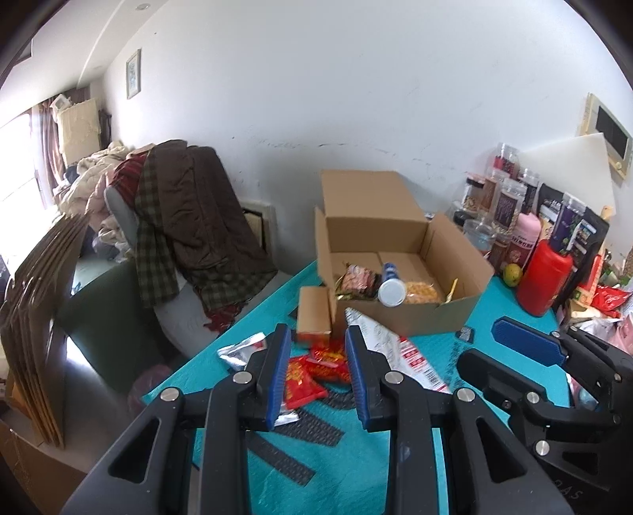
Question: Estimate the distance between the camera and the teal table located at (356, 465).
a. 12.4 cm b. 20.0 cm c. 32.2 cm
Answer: b

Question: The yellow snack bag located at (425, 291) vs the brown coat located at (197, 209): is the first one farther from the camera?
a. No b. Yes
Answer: a

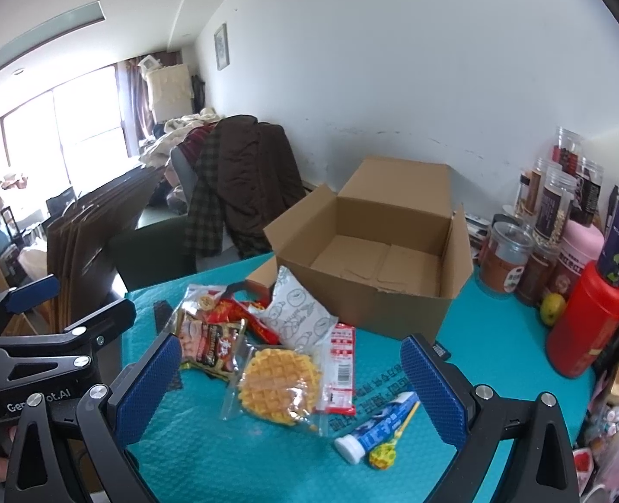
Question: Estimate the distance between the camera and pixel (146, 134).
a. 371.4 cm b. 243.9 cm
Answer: b

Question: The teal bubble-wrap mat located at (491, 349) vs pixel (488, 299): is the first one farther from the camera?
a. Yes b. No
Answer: b

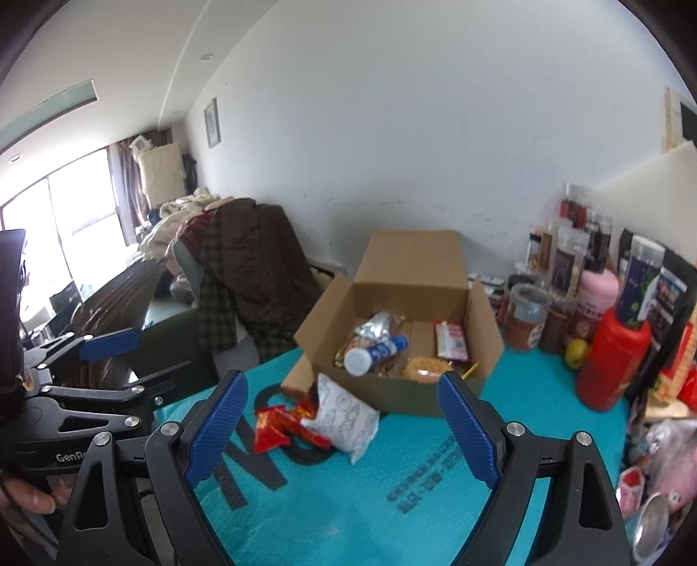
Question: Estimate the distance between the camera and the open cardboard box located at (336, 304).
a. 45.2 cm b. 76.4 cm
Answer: a

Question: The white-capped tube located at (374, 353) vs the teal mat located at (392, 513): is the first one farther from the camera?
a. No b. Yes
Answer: b

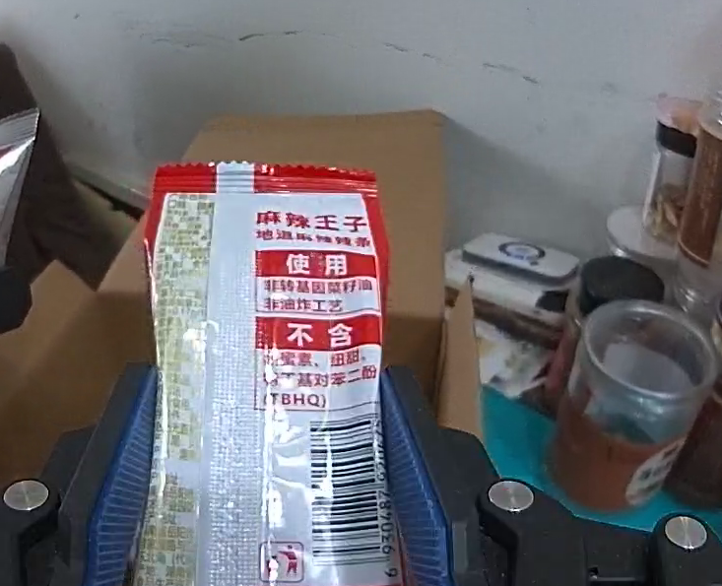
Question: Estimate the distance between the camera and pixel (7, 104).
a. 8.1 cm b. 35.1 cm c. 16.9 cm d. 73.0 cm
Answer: d

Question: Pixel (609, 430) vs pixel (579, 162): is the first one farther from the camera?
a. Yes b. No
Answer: b

